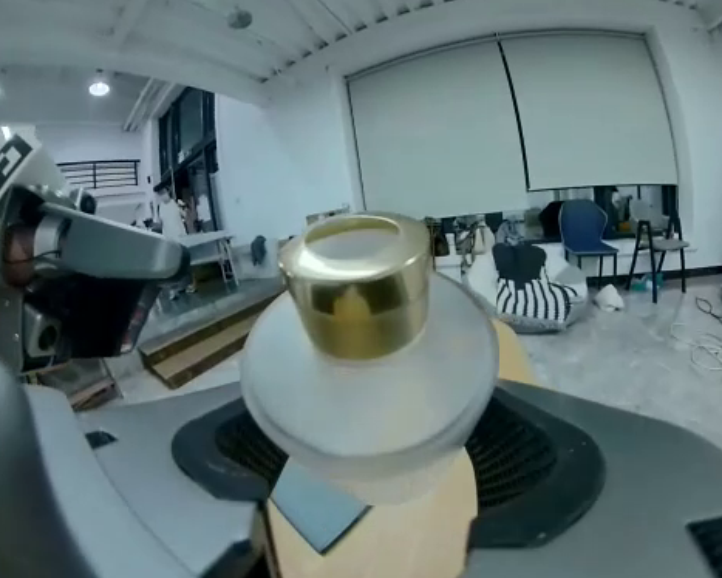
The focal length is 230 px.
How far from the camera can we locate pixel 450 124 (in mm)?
1930

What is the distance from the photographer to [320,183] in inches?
104.26

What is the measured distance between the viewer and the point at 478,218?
7.020 feet

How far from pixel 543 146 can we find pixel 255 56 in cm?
336.0

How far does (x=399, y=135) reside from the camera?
2.204 metres

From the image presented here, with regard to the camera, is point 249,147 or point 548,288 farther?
point 249,147

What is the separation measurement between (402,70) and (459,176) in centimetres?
143.1

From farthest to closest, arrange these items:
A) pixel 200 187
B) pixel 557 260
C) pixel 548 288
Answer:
pixel 200 187
pixel 557 260
pixel 548 288

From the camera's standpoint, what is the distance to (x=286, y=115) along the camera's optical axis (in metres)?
2.535

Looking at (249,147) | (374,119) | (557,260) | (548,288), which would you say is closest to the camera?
(548,288)

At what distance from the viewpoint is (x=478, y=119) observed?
1.788 meters

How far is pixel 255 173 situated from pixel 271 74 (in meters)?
1.432

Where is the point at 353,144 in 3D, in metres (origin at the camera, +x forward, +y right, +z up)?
(2.440, -0.112, 1.710)

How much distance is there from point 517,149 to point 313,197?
7.816ft

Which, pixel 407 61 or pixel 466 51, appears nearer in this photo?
pixel 466 51

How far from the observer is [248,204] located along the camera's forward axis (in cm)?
330.8

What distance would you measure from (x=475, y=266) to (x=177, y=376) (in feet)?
7.898

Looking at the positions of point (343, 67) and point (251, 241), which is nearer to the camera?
point (343, 67)

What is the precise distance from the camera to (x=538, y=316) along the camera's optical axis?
122.6 cm

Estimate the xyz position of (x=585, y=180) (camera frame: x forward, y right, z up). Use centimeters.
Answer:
(151.3, 216.7, 99.3)

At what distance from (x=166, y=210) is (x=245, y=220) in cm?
118.8

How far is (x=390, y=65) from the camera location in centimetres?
192.8

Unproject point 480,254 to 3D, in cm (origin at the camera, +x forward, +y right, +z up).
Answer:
(203.5, 113.7, 31.5)
